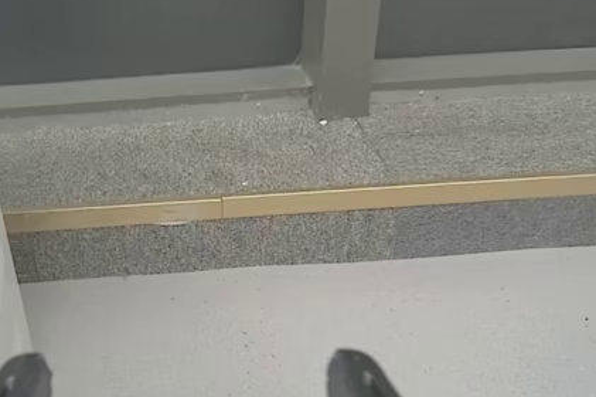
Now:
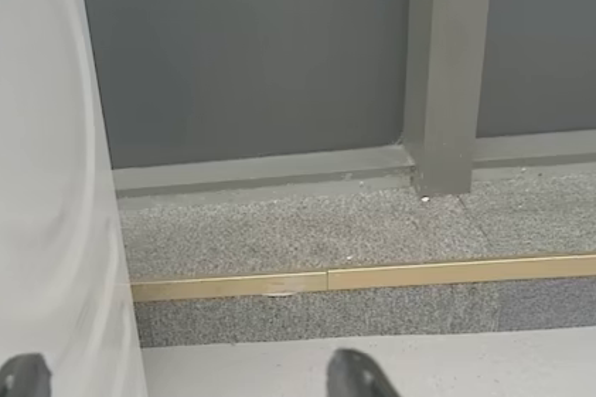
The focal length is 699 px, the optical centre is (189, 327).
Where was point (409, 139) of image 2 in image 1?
[307, 59]
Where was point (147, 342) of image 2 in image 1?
[30, 277]
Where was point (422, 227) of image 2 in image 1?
[319, 151]
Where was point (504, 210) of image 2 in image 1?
[401, 134]
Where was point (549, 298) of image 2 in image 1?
[444, 225]
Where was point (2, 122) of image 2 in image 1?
out of view
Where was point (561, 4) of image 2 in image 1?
out of view
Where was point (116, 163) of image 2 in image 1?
out of view
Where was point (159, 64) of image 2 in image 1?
out of view
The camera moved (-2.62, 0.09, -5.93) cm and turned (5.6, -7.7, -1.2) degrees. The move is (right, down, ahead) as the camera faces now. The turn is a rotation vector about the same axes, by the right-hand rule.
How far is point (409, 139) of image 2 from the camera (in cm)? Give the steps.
In image 1: (307, 59)
Lens distortion: small
Without the rotation = (307, 59) rotated by (-5.6, 7.7, 1.2) degrees = (406, 131)
Shift in y = 131 − 139 = -8 px, too small to triangulate
Depth by eye ≈ 118.1 cm
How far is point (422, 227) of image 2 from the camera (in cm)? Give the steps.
In image 1: (319, 151)
Lens distortion: small
Without the rotation = (319, 151) rotated by (-5.6, 7.7, 1.2) degrees = (419, 221)
Shift in y = 221 − 227 = -6 px, too small to triangulate
Depth by eye ≈ 105.8 cm
